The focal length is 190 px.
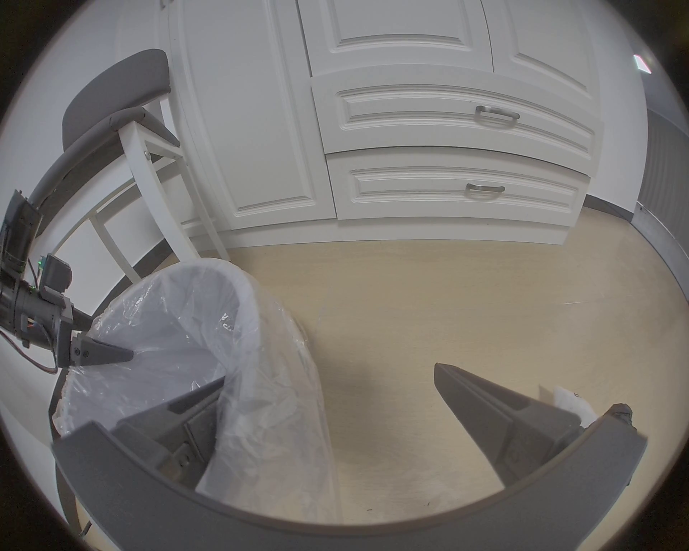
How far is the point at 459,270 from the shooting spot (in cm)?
41.4

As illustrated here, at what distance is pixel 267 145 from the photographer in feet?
1.30

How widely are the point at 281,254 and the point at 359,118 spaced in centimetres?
44.5

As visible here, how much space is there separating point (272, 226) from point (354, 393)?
536 millimetres

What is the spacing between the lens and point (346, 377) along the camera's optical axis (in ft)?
0.92

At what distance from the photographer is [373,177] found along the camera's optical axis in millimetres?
424

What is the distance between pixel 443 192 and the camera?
413 mm

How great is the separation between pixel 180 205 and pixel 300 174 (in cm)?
53.8

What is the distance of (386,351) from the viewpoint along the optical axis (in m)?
0.30

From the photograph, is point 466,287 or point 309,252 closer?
point 466,287

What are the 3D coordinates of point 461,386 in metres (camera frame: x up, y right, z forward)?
(-0.048, 0.051, 0.065)

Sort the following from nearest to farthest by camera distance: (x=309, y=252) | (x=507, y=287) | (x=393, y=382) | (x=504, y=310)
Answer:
(x=393, y=382) < (x=504, y=310) < (x=507, y=287) < (x=309, y=252)

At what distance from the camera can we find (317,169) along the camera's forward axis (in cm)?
43.0

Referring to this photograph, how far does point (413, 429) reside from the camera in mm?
203

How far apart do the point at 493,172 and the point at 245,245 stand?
824mm

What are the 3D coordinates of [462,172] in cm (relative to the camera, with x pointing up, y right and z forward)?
(24.8, 28.4, 36.7)

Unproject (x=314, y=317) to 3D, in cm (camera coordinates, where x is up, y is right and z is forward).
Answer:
(-8.8, -6.2, 38.3)

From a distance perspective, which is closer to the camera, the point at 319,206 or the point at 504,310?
the point at 504,310

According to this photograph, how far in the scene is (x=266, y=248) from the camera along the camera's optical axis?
63.2cm

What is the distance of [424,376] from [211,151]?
0.76m

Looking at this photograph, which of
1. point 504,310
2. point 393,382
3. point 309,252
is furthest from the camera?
point 309,252

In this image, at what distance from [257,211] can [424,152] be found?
497 mm

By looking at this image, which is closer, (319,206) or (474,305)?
(474,305)
